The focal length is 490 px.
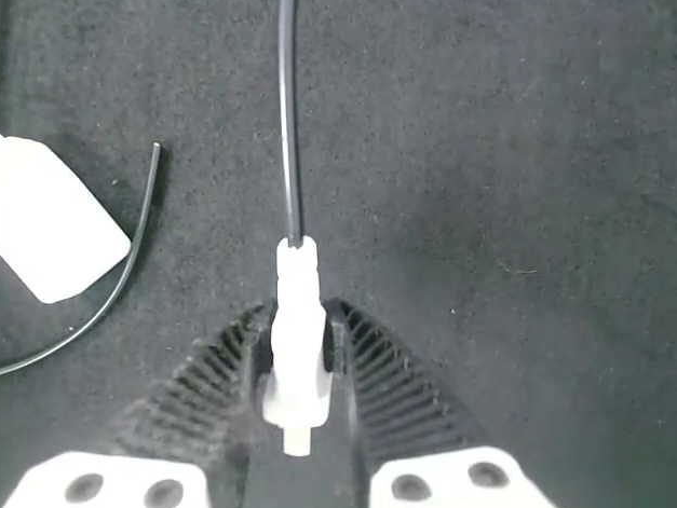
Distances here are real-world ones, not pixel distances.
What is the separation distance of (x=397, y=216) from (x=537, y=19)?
0.082m

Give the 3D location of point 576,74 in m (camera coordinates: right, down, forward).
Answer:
(0.082, -0.062, 0.171)

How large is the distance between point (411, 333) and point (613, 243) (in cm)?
7.8

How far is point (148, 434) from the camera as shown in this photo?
0.083 metres

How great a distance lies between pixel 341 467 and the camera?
18.1cm

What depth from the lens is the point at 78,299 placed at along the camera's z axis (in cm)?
17.3

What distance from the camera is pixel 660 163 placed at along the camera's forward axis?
0.174m

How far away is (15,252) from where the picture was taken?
159mm

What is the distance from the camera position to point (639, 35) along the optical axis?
0.557 ft

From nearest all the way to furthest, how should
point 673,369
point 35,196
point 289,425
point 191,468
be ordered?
point 191,468, point 289,425, point 35,196, point 673,369

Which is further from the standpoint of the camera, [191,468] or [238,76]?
[238,76]

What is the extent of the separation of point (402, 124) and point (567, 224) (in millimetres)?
68

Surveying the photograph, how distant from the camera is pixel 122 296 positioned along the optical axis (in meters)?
0.173

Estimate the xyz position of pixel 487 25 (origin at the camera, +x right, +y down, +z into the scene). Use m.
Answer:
(0.051, -0.078, 0.168)

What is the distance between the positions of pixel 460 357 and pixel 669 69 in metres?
0.124

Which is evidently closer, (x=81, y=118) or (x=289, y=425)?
(x=289, y=425)

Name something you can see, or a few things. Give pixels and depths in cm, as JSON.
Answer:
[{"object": "white plug", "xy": [298, 277], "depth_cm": 11.8}]

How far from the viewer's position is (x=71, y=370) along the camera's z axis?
0.575ft
